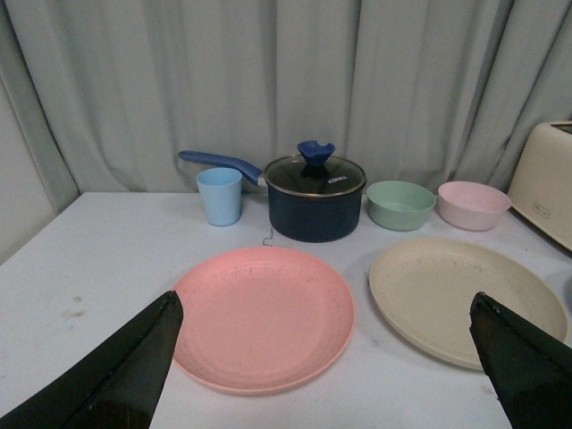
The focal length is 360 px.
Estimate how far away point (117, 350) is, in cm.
7.4
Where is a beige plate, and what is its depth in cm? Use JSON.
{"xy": [425, 281], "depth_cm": 49.2}
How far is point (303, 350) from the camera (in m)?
0.394
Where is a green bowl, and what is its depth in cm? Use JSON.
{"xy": [407, 214], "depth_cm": 58.6}
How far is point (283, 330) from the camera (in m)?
0.421
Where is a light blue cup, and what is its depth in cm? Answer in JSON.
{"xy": [219, 183], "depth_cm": 63.1}
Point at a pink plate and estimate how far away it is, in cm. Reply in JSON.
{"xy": [269, 321], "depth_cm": 43.2}
